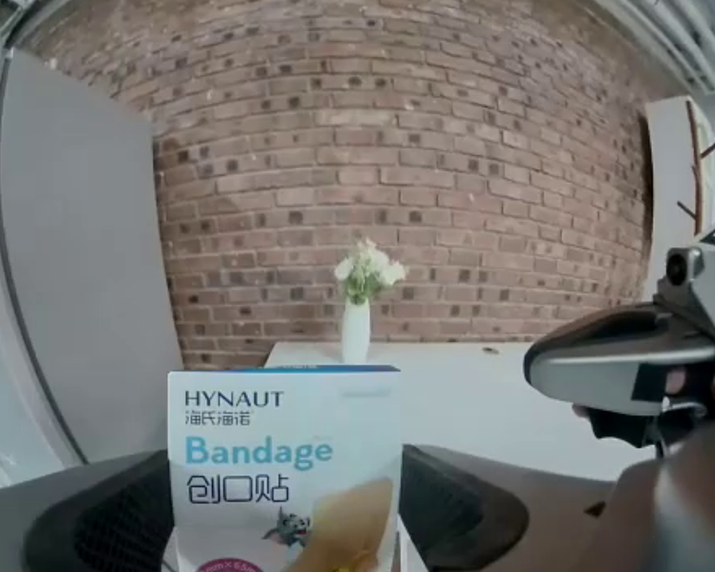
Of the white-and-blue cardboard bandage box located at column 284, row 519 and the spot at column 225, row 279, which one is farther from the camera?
The spot at column 225, row 279.
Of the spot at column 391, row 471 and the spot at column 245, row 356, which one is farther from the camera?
The spot at column 245, row 356.
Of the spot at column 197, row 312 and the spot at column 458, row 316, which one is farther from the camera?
The spot at column 458, row 316.
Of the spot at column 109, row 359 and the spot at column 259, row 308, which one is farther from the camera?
The spot at column 259, row 308.
